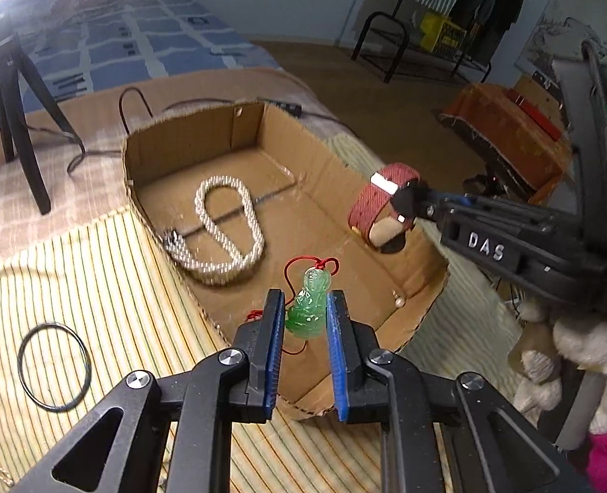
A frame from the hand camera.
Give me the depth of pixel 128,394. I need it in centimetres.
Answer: 5.8 centimetres
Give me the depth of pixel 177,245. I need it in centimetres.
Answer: 22.9 centimetres
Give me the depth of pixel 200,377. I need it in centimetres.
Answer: 6.8 centimetres
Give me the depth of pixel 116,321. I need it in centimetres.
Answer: 19.2 centimetres
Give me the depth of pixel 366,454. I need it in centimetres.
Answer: 18.6 centimetres
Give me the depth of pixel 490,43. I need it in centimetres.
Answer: 163.1 centimetres
